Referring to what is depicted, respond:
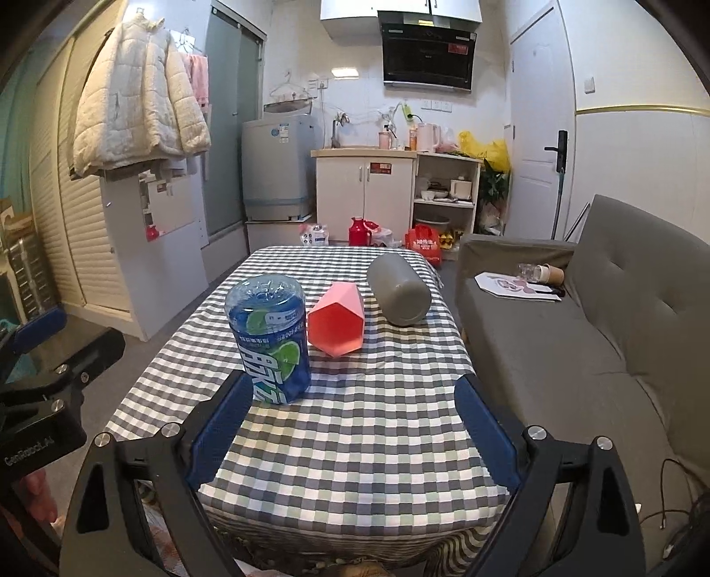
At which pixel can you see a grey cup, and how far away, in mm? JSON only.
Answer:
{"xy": [398, 290], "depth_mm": 336}

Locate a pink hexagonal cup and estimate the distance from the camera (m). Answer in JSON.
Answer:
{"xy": [338, 322], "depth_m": 0.292}

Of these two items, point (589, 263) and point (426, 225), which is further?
point (426, 225)

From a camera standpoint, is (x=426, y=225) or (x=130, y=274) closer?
(x=130, y=274)

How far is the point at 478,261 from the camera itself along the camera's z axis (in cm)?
101.5

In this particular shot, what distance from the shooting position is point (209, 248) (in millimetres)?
1595

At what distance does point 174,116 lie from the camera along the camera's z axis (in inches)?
30.39

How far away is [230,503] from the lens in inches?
5.79

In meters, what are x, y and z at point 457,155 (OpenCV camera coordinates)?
(0.757, -1.058, 1.724)

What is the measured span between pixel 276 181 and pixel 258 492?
198.4cm

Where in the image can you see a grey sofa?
(598, 320)

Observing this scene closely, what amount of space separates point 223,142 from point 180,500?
81.84 inches

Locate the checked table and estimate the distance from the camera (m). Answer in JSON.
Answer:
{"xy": [355, 426], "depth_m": 0.224}

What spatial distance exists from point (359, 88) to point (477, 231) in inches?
61.39

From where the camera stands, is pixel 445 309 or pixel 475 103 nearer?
pixel 445 309

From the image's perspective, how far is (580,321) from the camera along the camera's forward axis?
719 mm

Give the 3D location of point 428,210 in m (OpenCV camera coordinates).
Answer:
(0.566, -0.679, 1.991)

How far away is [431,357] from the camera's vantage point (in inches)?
11.92

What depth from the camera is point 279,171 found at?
1.76 meters

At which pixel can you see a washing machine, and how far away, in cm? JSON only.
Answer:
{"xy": [278, 164], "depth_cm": 173.3}

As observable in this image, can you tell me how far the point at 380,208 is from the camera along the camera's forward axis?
188.4cm

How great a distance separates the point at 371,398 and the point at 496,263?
3.168 feet

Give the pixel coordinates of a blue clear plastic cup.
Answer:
(269, 338)
